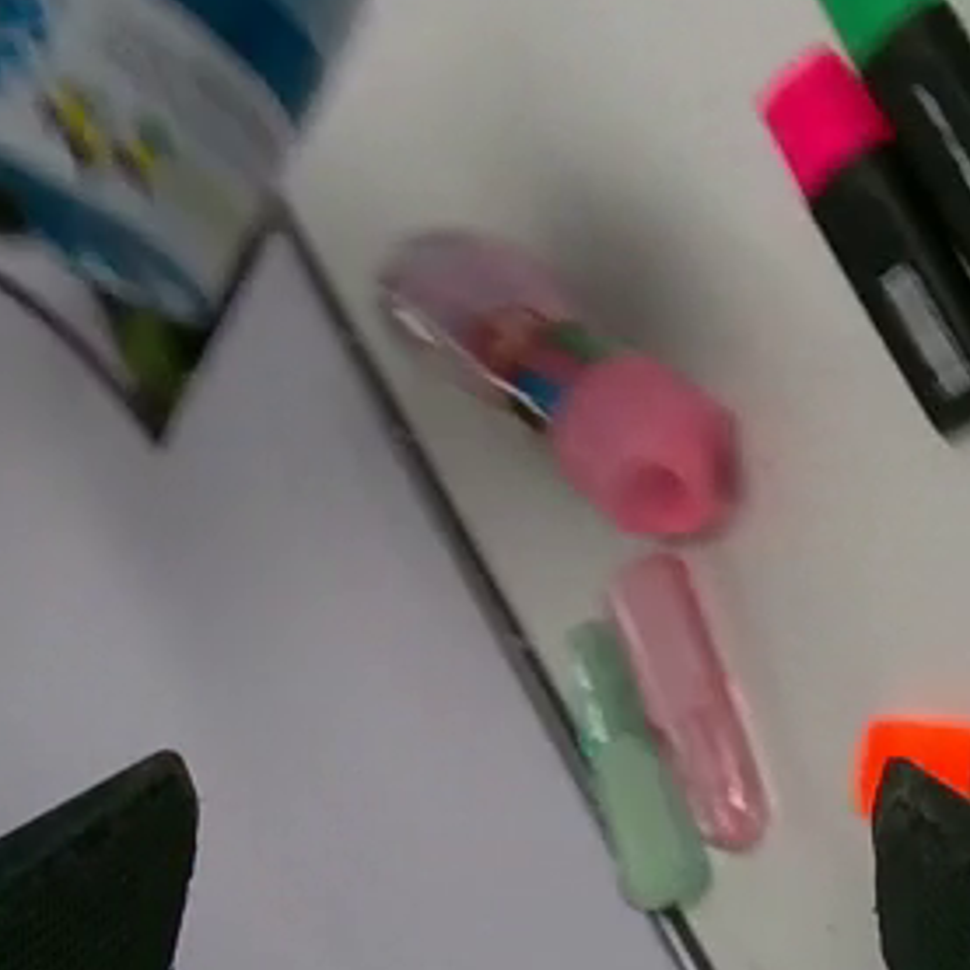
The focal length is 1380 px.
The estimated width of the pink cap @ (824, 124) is 25 mm.
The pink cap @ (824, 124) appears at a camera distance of 342 mm.
